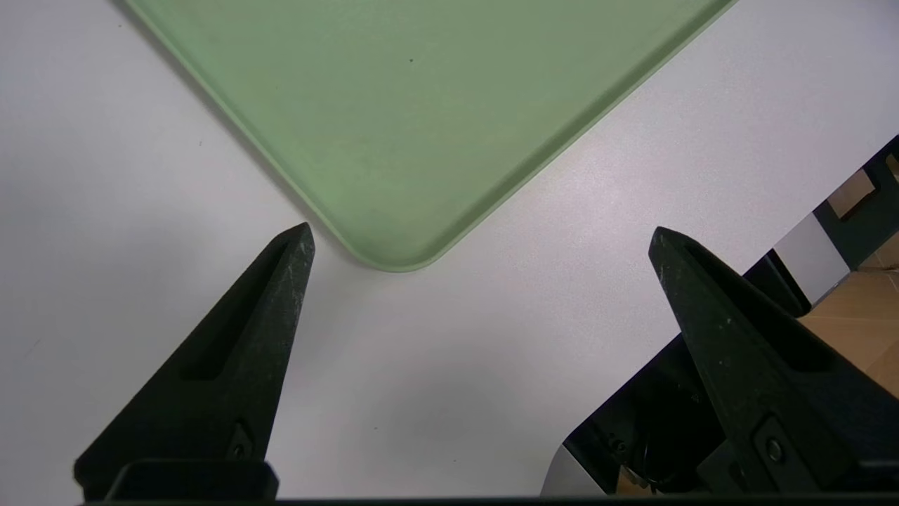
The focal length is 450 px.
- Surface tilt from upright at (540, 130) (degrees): 89°
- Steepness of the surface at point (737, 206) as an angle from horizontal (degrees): 0°
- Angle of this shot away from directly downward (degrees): 12°
